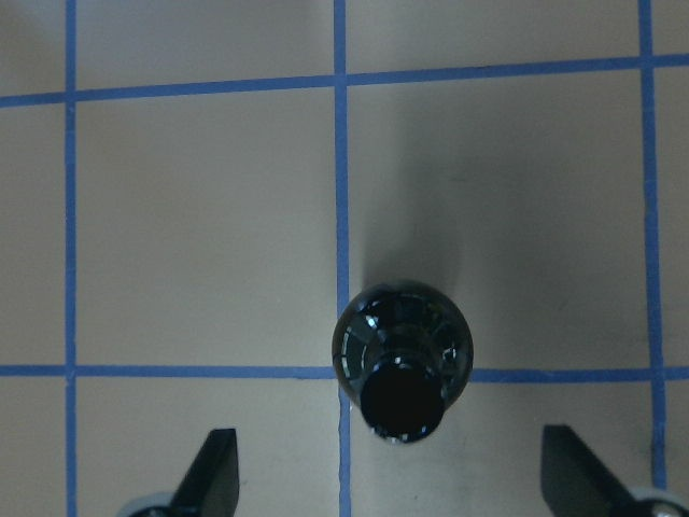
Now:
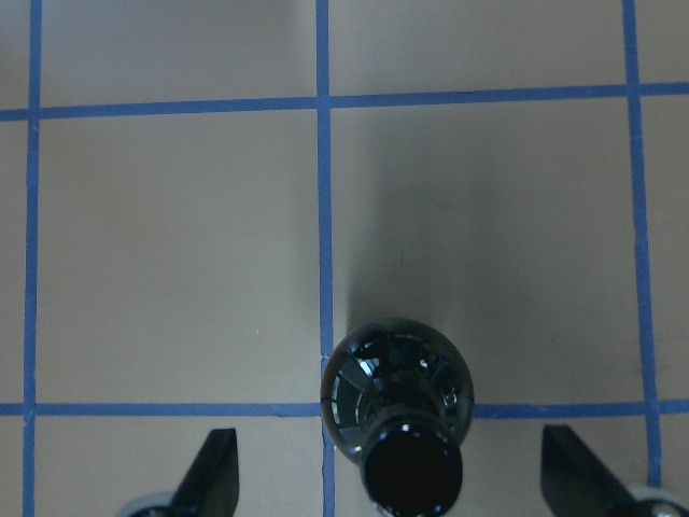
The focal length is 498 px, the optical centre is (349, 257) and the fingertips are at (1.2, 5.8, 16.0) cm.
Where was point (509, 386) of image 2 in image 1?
[517, 351]
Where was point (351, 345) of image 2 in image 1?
[360, 303]
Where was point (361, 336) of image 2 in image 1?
[369, 295]
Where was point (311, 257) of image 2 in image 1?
[329, 229]
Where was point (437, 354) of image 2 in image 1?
[440, 313]
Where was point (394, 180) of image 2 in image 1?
[409, 154]
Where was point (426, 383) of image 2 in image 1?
[427, 337]
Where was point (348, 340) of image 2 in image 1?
[357, 300]
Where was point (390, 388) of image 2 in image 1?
[391, 339]
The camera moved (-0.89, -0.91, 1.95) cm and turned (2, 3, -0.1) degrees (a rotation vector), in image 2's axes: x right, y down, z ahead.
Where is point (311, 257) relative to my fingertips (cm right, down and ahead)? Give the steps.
Match in image 1: (329, 229)
Lens distortion: small
Corrected for the turn = (329, 229) rotated by (-2, -3, 0.1) degrees = (303, 246)
Parallax in y = 246 - 257 = -11 px
Pixels from centre = 246 - 257 = -11 px
Depth = (focal length × move down - pixels from centre × move ahead) / parallax = (498 × (-0.91) - (-11) × 1.95) / (-11) = (-453.18 - (-21.45)) / (-11) = -431.73 / (-11) = 39.2 cm
Right of the camera = (x - centre x) × depth / focal length = (311 - 349) × 39.2 / 498 = -3.0 cm
Down from the camera = (y - centre y) × depth / focal length = (257 - 257) × 39.2 / 498 = 0.0 cm
Offset = (right, down, depth) - fingertips = (-3.0, 0.0, 39.2) - (1.2, 5.8, 16.0) = (-4.2, -5.8, 23.2) cm
Would closing now pinch that exact spot? no
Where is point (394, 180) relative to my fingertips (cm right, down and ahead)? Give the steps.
Match in image 1: (409, 154)
Lens distortion: small, but the shift is too small to rely on once the turn is undone
Depth ≈ 38.8 cm
Right of the camera = (x - centre x) × depth / focal length = (394 - 349) × 38.8 / 498 = 3.5 cm
Down from the camera = (y - centre y) × depth / focal length = (180 - 257) × 38.8 / 498 = -6.0 cm
Offset = (right, down, depth) - fingertips = (3.5, -6.0, 38.8) - (1.2, 5.8, 16.0) = (2.3, -11.8, 22.8) cm
Would closing now pinch that exact spot? no
